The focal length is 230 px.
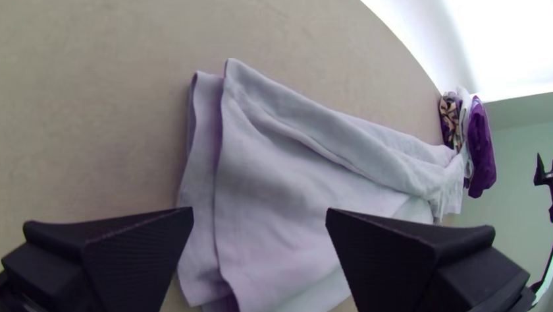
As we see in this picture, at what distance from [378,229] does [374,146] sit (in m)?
0.13

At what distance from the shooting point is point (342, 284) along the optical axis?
0.541 feet

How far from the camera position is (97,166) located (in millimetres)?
90

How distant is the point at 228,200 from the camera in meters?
0.12

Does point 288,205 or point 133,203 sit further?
point 288,205

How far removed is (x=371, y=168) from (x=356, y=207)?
0.124ft

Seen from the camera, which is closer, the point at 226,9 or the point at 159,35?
the point at 159,35

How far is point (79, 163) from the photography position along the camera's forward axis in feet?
0.27

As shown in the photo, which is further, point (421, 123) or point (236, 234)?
point (421, 123)

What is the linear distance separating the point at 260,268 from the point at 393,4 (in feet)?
1.73

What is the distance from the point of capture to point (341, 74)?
22.0 cm

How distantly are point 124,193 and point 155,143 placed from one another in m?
0.03

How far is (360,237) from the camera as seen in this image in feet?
0.25

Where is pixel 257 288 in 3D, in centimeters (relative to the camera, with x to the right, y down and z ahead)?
(-0.9, 7.3, 11.0)

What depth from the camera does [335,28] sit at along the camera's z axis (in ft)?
0.74

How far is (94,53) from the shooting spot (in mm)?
88

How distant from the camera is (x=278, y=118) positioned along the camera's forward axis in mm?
135

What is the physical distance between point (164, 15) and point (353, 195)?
0.20m

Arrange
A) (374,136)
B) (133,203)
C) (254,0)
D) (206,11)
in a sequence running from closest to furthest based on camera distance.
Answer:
(133,203) < (206,11) < (254,0) < (374,136)

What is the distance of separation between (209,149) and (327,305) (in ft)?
0.48

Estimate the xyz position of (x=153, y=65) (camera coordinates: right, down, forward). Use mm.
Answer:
(-71, -53, 111)

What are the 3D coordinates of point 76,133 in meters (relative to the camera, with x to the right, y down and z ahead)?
(-0.103, -0.012, 0.083)

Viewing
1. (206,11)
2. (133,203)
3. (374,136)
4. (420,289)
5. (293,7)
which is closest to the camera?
(420,289)
